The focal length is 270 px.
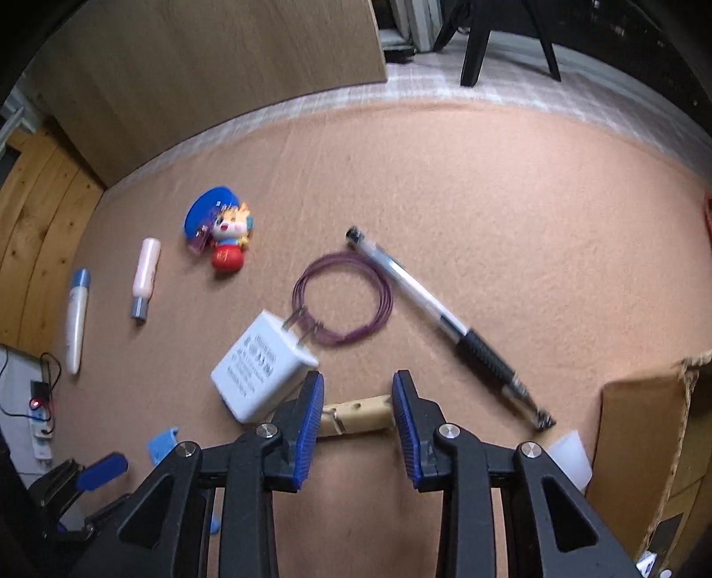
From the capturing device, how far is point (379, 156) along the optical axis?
0.558ft

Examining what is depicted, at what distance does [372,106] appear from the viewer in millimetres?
191

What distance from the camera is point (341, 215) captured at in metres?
0.162

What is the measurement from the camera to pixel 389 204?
0.156 metres

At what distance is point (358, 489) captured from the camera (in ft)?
0.376

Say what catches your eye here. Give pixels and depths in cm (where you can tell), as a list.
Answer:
- white tube (78, 320)
- blue disc (204, 209): 18.1 cm
- pink bottle (144, 275): 18.0 cm
- small white cap (570, 454): 8.5 cm
- cardboard box (645, 445)
- pen (445, 320): 12.4 cm

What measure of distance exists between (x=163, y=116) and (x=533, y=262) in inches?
17.42

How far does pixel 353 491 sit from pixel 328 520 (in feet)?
0.079

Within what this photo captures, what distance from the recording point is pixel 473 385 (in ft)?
0.385

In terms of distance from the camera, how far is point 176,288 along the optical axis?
18.2 centimetres

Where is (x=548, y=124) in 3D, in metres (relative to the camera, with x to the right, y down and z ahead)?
(0.161, -0.155, 0.149)

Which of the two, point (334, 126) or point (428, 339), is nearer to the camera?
point (428, 339)

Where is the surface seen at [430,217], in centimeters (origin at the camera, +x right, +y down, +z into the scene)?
(4.2, -5.2, 14.7)

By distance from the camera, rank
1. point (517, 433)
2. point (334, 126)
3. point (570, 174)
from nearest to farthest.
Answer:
point (517, 433) < point (570, 174) < point (334, 126)

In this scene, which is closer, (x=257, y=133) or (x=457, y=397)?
(x=457, y=397)

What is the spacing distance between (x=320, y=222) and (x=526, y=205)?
12.9 cm

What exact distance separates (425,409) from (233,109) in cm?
35.9

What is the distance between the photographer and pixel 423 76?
0.200m
